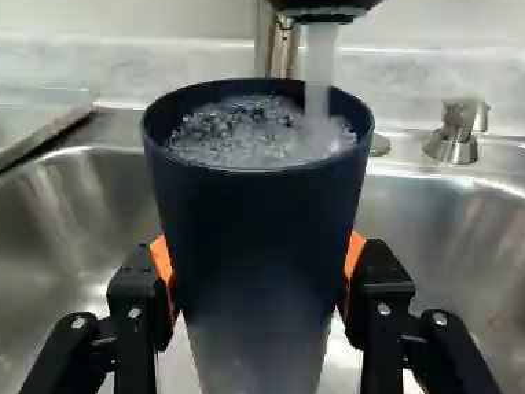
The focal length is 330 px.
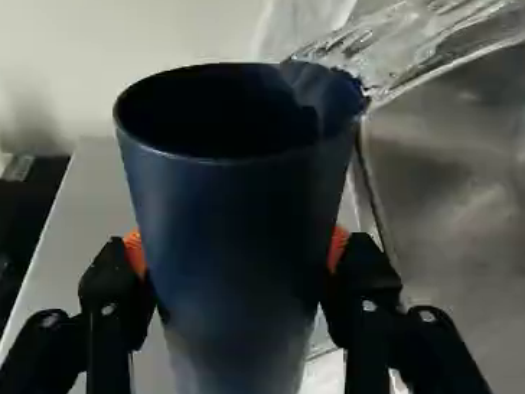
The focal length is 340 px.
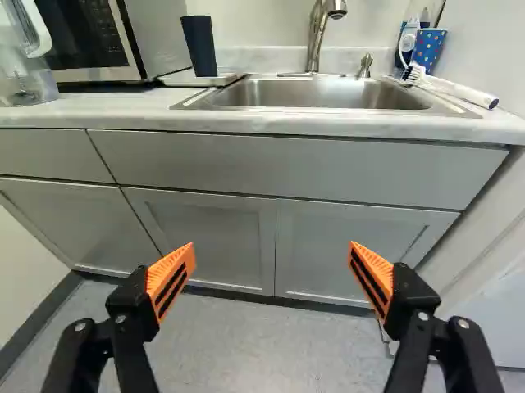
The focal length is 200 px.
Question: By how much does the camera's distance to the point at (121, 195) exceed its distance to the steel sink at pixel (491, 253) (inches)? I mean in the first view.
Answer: 2.6

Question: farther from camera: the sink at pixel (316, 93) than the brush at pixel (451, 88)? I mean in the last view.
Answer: Yes

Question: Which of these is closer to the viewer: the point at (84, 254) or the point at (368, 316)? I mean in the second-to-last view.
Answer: point at (368, 316)

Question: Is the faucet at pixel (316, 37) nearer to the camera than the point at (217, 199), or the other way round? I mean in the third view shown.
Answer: point at (217, 199)

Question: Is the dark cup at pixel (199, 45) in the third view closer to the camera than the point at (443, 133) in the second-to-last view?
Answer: No

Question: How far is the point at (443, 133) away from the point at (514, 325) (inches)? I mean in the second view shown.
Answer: 7.0

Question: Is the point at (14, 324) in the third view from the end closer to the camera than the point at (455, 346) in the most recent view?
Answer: No

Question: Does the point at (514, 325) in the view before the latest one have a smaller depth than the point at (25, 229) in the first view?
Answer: Yes

